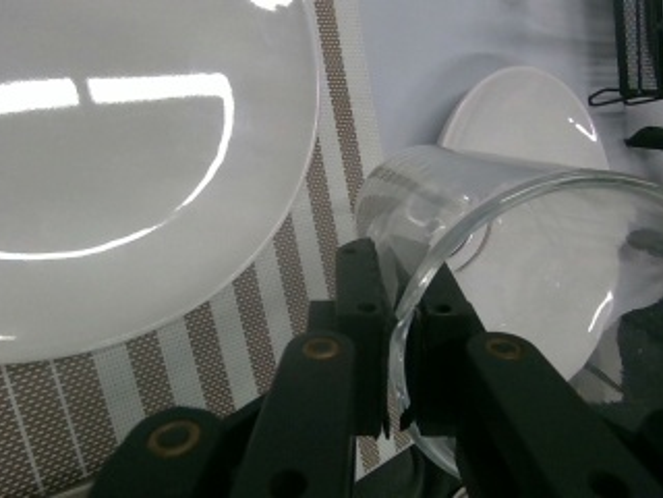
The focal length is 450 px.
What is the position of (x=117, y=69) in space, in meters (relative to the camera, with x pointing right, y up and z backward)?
(-0.078, 0.065, -0.164)

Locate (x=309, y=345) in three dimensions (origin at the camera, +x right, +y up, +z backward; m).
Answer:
(-0.003, -0.016, -0.073)

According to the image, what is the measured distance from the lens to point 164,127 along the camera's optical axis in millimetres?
174

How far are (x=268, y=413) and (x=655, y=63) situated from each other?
0.457 m

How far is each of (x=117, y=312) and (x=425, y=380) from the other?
0.378 ft

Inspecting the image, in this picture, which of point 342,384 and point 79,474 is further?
point 79,474

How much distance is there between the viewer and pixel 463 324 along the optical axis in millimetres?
79

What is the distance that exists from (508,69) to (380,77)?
83mm

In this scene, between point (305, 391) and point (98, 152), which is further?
point (98, 152)

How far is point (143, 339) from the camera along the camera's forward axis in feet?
0.563

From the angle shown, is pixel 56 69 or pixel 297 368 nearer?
pixel 297 368

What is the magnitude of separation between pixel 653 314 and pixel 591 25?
1.091ft

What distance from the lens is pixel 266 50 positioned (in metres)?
0.189

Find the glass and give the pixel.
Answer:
[541, 250]

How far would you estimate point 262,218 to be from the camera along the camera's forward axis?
0.599 ft

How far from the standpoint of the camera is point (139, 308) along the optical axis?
0.514 feet

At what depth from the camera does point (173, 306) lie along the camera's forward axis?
0.528 ft

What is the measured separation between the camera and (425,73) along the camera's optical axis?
255 millimetres
